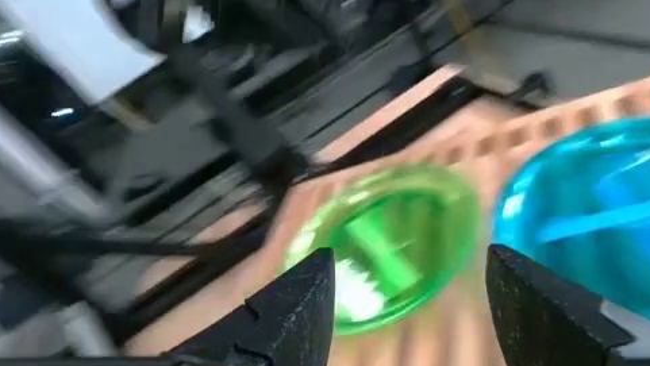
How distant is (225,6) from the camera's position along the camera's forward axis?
33.0 centimetres

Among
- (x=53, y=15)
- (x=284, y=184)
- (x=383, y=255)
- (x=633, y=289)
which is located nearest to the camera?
(x=633, y=289)

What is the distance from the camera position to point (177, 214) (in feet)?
3.560

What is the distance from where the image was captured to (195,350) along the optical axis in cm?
6.0

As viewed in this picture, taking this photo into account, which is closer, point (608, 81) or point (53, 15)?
point (608, 81)

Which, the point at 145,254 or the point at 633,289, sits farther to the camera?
the point at 145,254

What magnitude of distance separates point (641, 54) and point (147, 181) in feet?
7.580

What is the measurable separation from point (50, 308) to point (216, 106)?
0.442 metres

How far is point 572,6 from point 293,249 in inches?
128.13

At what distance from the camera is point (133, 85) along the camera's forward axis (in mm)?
3434

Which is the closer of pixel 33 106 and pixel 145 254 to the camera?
pixel 145 254

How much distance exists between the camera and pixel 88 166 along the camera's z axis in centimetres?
353.6

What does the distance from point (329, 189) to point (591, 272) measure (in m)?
0.270

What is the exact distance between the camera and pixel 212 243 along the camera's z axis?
766 millimetres

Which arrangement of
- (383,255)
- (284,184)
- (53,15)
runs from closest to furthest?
(383,255)
(284,184)
(53,15)

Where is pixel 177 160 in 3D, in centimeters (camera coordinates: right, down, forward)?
(-36.8, -5.8, 116.0)

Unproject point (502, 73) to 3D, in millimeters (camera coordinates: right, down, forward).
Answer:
(1096, -678, 2632)

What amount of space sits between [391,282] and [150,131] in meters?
1.398

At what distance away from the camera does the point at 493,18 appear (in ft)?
11.142

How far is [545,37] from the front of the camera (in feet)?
8.915

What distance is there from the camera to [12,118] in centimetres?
331.9

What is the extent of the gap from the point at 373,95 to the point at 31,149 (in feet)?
8.054

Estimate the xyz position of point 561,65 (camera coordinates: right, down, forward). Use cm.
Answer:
(133.0, -66.4, 235.4)
